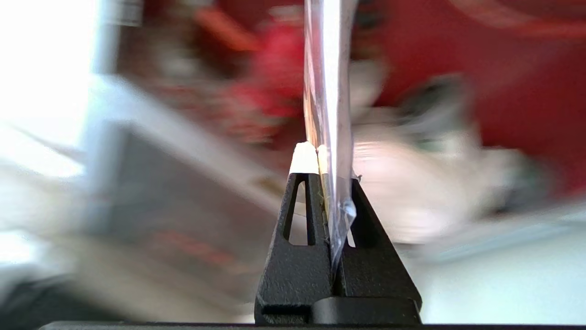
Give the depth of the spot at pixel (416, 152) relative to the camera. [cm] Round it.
Looks like 42 cm.
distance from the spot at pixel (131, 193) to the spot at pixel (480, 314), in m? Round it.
Straight line: 0.69 m.
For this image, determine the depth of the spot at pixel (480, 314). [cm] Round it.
I'd say 45 cm.
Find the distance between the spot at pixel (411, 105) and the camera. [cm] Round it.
Roughly 46 cm.
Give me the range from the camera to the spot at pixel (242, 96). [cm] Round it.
It's about 46 cm away.
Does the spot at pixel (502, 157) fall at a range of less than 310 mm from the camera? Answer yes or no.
no
